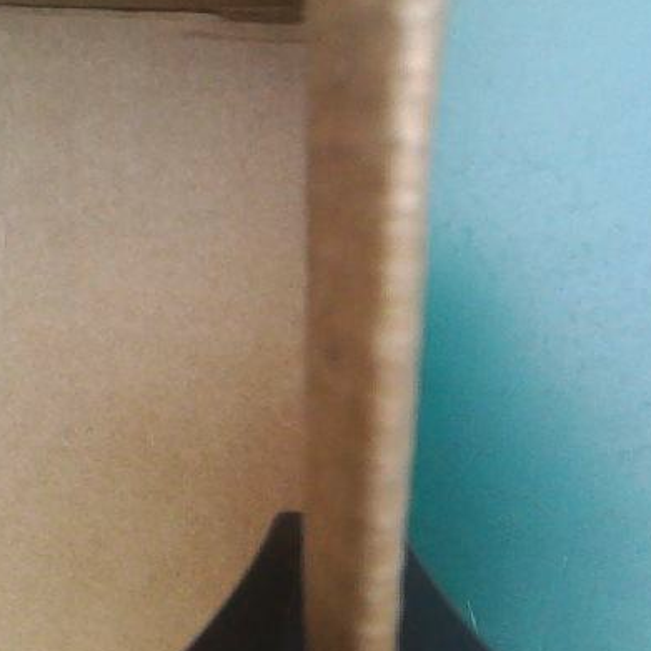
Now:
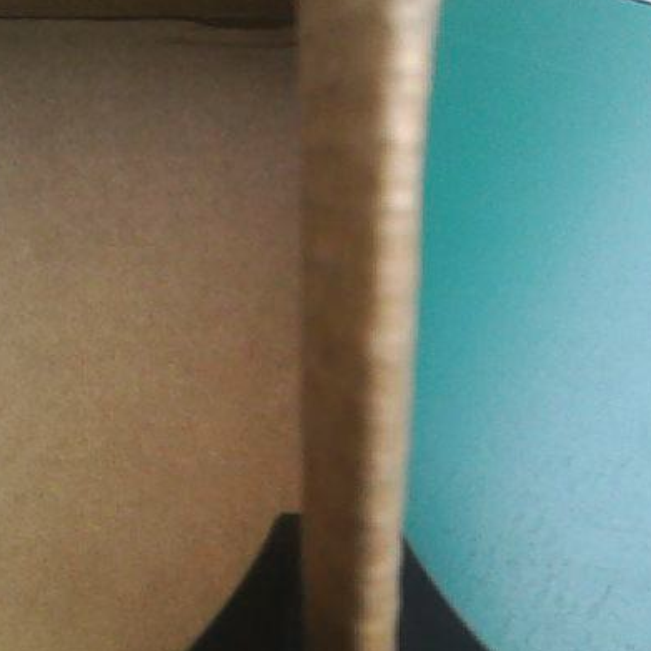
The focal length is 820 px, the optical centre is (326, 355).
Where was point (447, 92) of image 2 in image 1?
out of view
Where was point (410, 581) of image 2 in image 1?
on the gripper
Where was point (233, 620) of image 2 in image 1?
on the gripper
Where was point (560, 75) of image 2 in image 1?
out of view
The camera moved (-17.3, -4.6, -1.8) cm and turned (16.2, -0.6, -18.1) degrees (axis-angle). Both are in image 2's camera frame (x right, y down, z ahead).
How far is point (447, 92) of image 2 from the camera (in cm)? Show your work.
Same point in image 1: out of view, so can't triangulate
Estimated depth ≈ 42.2 cm
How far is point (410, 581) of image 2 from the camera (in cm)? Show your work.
Same point in image 1: it moves with the camera, so can't triangulate
Estimated depth ≈ 9.9 cm
